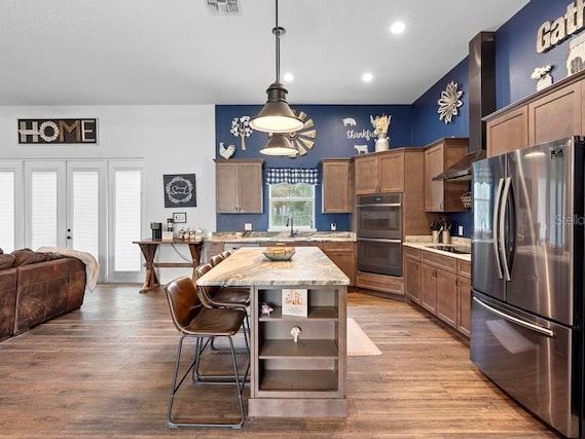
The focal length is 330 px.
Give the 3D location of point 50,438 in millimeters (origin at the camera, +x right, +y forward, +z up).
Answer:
(-1387, 1878, -1257)

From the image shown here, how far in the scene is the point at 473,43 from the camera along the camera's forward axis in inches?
147

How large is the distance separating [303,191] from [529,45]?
363 cm

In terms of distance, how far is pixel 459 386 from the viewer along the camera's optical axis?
2463 millimetres

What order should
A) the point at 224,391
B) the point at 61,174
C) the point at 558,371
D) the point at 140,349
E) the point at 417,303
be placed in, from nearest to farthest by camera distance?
the point at 558,371, the point at 224,391, the point at 140,349, the point at 417,303, the point at 61,174

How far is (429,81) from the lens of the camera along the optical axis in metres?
4.91

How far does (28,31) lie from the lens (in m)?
3.49

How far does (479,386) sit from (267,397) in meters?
1.59

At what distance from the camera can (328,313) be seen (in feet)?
7.08

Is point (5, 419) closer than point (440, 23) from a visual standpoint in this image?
Yes

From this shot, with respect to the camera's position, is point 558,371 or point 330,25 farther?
point 330,25

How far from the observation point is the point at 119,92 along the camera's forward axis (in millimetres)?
5196

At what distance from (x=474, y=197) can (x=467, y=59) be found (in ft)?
8.09

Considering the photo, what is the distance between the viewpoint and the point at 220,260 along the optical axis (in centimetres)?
312

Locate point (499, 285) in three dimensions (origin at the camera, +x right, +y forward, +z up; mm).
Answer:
(1420, 2302, -452)

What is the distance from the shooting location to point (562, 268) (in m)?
1.82

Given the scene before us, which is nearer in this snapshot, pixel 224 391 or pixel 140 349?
pixel 224 391

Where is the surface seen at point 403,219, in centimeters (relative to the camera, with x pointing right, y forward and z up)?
(157, 472, 0)

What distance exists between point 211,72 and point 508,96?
3.59 metres

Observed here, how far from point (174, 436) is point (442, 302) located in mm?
2890

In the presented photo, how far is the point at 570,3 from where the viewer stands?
2.73 m

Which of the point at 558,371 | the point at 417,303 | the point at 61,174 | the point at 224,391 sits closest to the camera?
the point at 558,371

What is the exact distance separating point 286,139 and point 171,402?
8.23 ft
